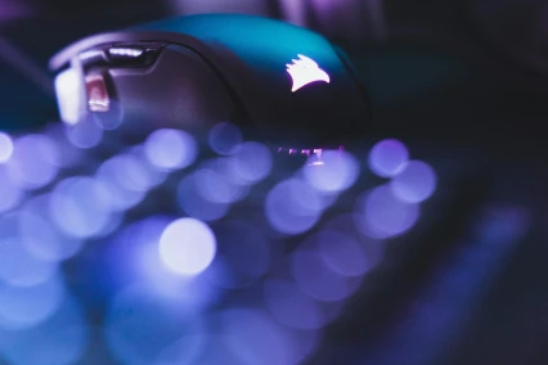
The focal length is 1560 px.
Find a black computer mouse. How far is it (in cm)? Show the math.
Pixel: (214, 79)
Edge pixels: (49, 66), (363, 89)
Span in the image = √((363 − 49)² + (89 − 66)²) = 315 px
True span ≈ 10.5 cm
Depth = focal length × true span / span in the image = 1560 × 10.5 / 315 = 52.0 cm
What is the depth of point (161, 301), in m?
0.392
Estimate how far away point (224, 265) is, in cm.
40.7
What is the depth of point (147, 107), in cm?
51.8
